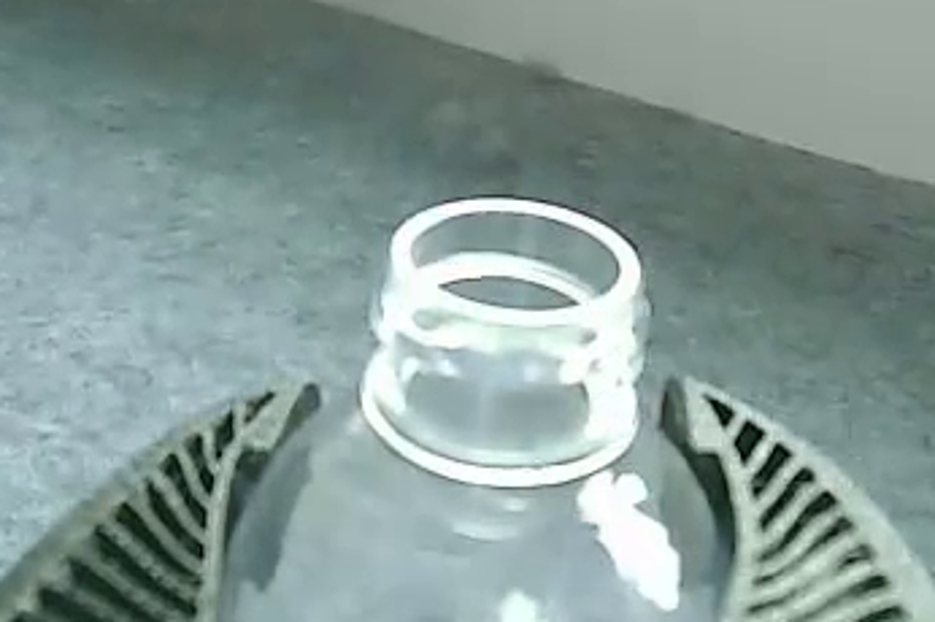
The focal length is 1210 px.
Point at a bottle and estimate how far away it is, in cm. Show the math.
Position in the image: (476, 569)
Edges: (241, 511), (712, 511)
Apparent size = 712 - 241 = 471 px
True size ≈ 4.1 cm
Depth = focal length · true size / apparent size = 1210 · 4.1 / 471 = 10.5 cm
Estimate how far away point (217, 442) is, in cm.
11.0
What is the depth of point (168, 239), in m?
0.40
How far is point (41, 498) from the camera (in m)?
0.30
